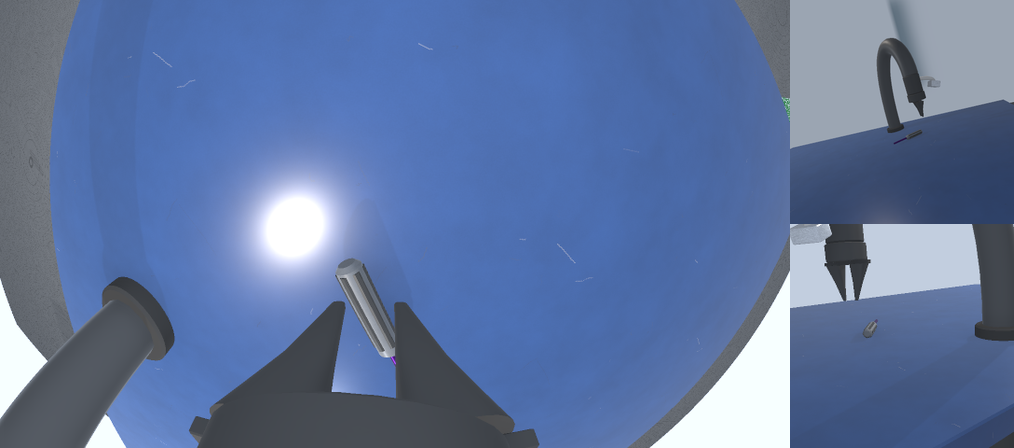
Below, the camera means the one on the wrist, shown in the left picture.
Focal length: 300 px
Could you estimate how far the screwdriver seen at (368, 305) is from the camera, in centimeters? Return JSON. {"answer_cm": 18.2}
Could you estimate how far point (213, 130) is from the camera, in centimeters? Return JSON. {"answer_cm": 16.1}
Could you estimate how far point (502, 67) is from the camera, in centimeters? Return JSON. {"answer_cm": 14.8}
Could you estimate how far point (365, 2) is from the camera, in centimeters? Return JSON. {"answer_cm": 13.6}
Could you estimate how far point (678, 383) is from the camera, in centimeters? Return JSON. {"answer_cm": 26.4}
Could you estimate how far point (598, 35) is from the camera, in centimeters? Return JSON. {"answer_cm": 13.5}
